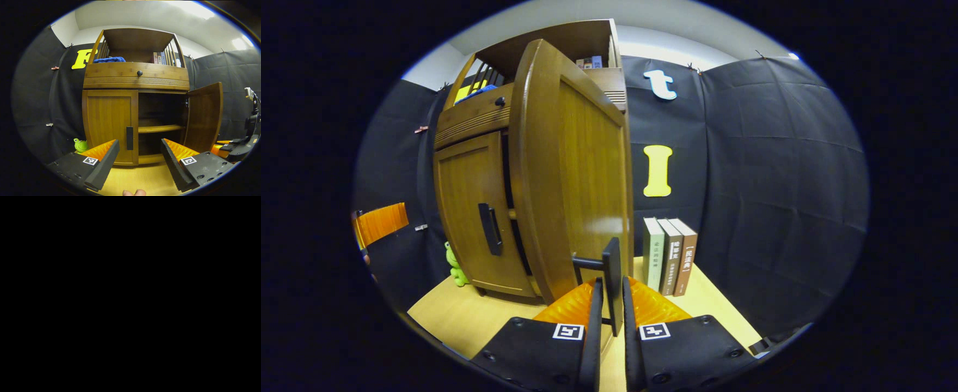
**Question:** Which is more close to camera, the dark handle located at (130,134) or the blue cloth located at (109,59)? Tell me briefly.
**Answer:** The dark handle.

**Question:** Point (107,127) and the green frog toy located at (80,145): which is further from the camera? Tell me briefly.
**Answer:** The green frog toy located at (80,145), it's more distant.

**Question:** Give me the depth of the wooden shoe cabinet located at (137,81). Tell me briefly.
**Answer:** Roughly 39.9 cm.

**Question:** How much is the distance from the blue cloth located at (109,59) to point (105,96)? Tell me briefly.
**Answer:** Straight line: 25.1 cm.

